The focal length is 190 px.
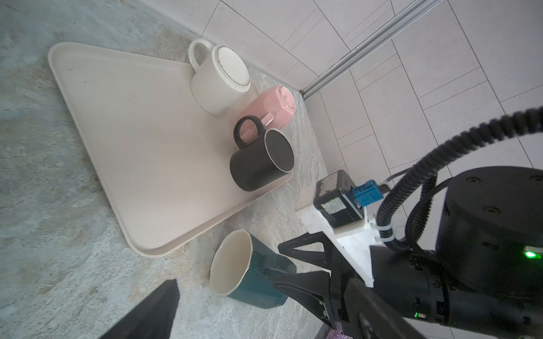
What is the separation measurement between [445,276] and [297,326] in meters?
0.290

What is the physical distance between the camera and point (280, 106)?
35.1cm

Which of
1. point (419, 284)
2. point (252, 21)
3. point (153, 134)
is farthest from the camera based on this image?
point (252, 21)

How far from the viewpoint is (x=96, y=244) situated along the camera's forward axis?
0.199 meters

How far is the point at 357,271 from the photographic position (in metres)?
0.165

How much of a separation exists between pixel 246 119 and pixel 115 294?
282 millimetres

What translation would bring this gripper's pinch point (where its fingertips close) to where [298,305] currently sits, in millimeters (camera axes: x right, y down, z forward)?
(70, 189, 284)

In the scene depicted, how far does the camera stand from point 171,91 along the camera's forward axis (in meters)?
0.320

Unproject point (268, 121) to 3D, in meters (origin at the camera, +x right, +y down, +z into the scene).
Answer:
(0.009, -0.100, 0.361)

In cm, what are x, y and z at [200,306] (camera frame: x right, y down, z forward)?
(-8.4, 16.1, 25.3)

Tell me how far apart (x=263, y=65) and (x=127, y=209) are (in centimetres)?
54.3

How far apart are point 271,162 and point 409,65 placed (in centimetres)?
58.0

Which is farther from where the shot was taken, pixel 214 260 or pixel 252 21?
pixel 252 21

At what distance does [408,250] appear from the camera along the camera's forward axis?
0.176 m

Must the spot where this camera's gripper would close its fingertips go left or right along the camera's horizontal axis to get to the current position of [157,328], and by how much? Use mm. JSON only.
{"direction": "left", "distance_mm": 42}

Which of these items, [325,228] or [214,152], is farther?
[214,152]

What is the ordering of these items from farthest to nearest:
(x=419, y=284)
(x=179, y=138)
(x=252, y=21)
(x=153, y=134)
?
1. (x=252, y=21)
2. (x=179, y=138)
3. (x=153, y=134)
4. (x=419, y=284)

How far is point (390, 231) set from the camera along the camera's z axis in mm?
161

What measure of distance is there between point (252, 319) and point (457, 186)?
0.306 m

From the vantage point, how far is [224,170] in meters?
0.348

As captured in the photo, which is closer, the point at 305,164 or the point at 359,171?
the point at 305,164

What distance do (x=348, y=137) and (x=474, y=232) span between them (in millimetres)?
619

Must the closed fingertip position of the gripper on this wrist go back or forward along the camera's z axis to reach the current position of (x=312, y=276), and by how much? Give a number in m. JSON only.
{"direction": "forward", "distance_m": 0.113}

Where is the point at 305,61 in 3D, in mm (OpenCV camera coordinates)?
(138, -362, 627)

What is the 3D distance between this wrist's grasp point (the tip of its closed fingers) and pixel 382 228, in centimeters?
12.0

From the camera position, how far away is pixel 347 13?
507 mm

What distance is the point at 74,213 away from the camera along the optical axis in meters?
0.195
